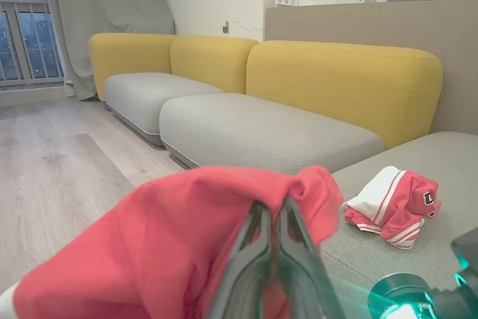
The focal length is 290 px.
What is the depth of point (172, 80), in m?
2.077
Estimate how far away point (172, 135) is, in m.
1.577
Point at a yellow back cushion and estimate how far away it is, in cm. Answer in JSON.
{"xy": [369, 86], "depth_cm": 128.4}
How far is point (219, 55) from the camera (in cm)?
208.3
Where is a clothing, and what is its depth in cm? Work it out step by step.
Location: (396, 201)
Edges: (379, 234), (409, 171)
Span in the image = √((409 - 379)² + (234 - 171)²) = 70 px
Physical span ≈ 12.5 cm
Depth = focal length · physical span / span in the image = 290 · 12.5 / 70 = 51.8 cm
